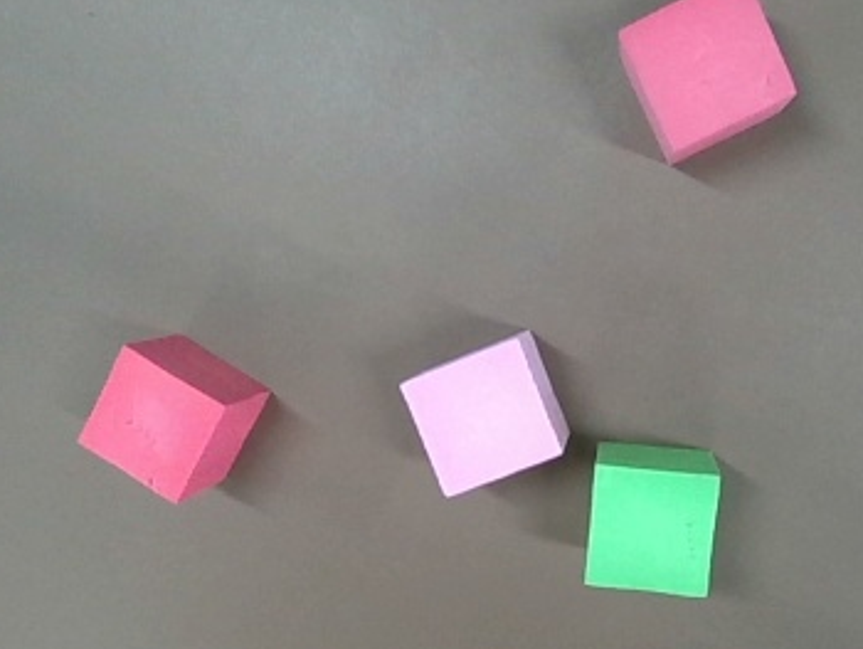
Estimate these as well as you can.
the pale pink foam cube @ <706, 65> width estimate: 0.063 m.
